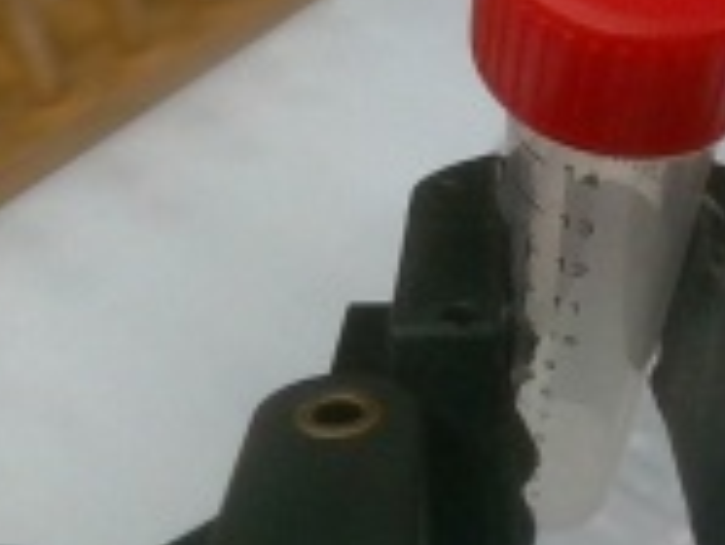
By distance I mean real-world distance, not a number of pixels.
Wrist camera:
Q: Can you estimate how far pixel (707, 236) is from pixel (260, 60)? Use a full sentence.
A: The estimated distance from pixel (707, 236) to pixel (260, 60) is 27.1 cm.
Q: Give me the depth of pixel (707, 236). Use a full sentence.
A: From the viewpoint of this photo, pixel (707, 236) is 8.4 cm away.
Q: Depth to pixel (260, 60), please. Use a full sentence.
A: The depth of pixel (260, 60) is 34.0 cm.
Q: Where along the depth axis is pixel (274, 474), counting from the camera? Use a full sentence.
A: As far as I can tell, pixel (274, 474) is 6.7 cm from the camera.
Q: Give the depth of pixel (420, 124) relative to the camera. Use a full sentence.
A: Seen from the camera, pixel (420, 124) lies at a depth of 32.2 cm.
